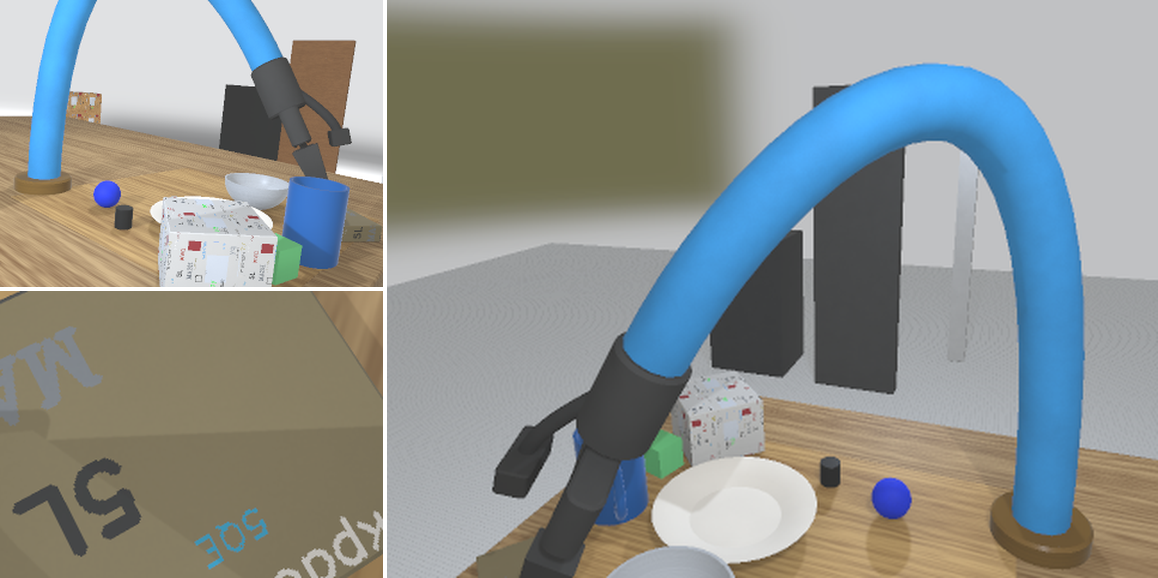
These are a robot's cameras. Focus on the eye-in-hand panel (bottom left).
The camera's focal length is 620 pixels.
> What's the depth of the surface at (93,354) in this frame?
10.3 cm
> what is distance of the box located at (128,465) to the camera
10.0 cm
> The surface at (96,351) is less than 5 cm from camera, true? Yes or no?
No
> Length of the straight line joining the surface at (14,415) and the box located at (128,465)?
2.0 cm
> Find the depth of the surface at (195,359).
10.5 cm
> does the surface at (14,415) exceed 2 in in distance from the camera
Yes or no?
Yes
